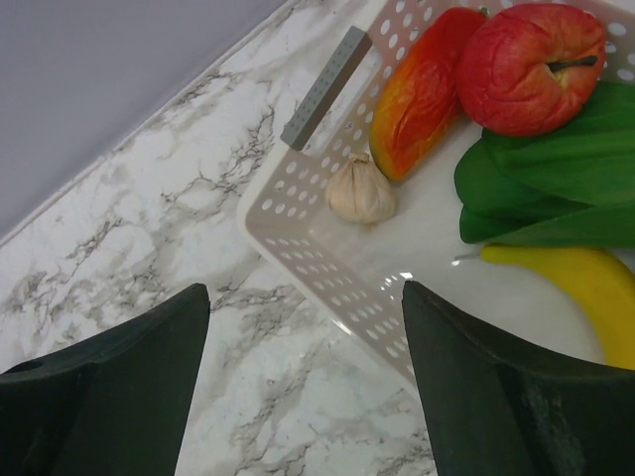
Operator: camera to pixel 230,116 longer than camera to pixel 345,95?
a) No
b) Yes
Robot: b
Operator: Looking at this photo, is pixel 201,296 or pixel 297,83 farther from where the picture was taken?
a) pixel 201,296
b) pixel 297,83
Robot: b
Operator: I want the depth gap: how far behind pixel 239,219 is pixel 347,415?
a) 14 millimetres
b) 49 millimetres
c) 89 millimetres
d) 26 millimetres
Robot: b
